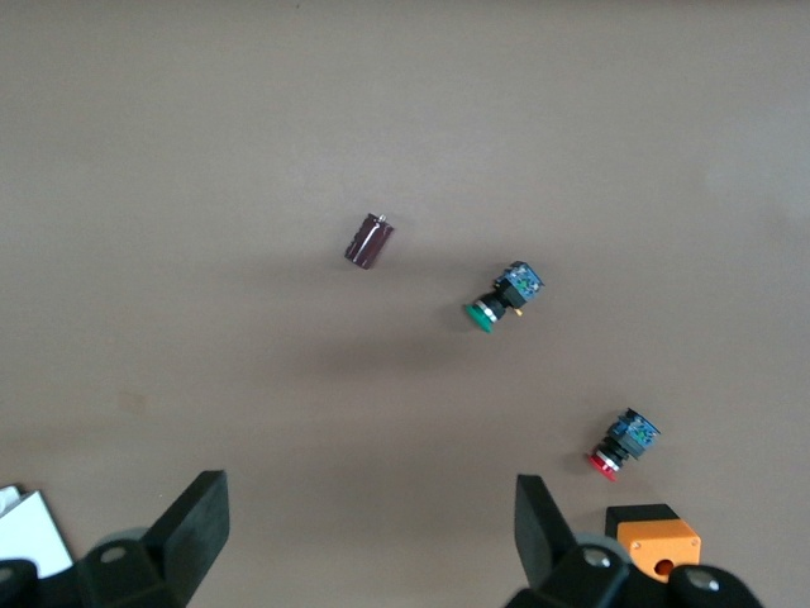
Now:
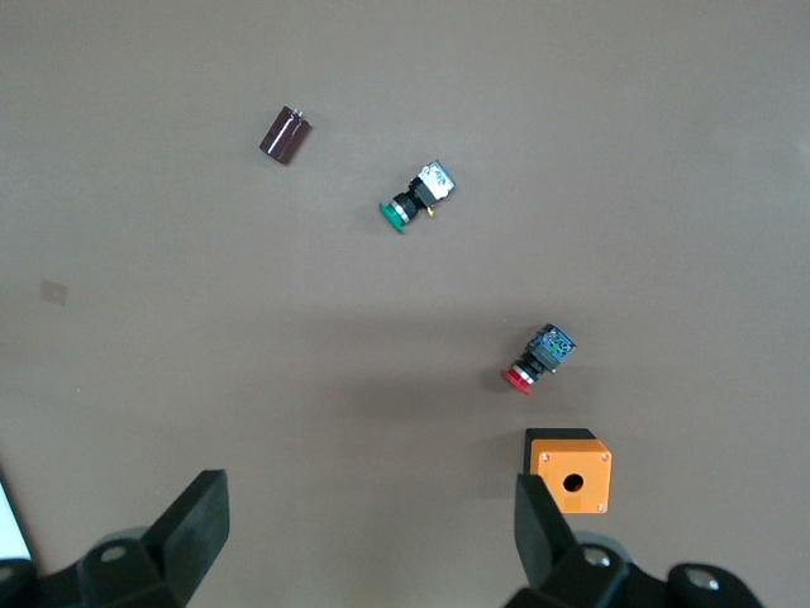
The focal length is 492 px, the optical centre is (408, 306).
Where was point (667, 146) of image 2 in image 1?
[745, 234]
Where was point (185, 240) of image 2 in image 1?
[267, 345]
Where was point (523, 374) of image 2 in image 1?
[608, 461]
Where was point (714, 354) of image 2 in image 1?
[788, 428]
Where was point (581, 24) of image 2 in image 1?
[662, 119]
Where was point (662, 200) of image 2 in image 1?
[739, 286]
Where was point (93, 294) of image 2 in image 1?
[173, 402]
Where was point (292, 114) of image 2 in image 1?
[378, 222]
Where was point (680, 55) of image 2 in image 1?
[758, 145]
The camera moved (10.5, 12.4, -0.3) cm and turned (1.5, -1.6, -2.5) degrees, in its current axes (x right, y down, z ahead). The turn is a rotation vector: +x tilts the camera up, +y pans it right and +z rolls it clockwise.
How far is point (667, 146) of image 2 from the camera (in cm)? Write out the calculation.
In image 1: (745, 234)
Lens distortion: small
Corrected for the turn = (745, 234) rotated by (-1.5, 1.6, 2.5) degrees = (767, 261)
Disparity in y = 261 - 146 = 115 px
Pixels from centre = 261 - 306 = -45 px
Depth = (focal length · move down - pixels from centre · move ahead) / disparity = (492 · 12.4 - (-45) · (-0.3)) / 115 = (6100.8 - 13.5) / 115 = 6087.3 / 115 = 52.9 cm
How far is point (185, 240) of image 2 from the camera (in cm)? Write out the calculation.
In image 1: (267, 345)
Lens distortion: small
Corrected for the turn = (267, 345) rotated by (-1.5, 1.6, 2.5) degrees = (280, 352)
Disparity in y = 352 - 240 = 112 px
Pixels from centre = 352 - 306 = 46 px
Depth = (focal length · move down - pixels from centre · move ahead) / disparity = (492 · 12.4 - 46 · (-0.3)) / 112 = (6100.8 - (-13.8)) / 112 = 6114.6 / 112 = 54.6 cm
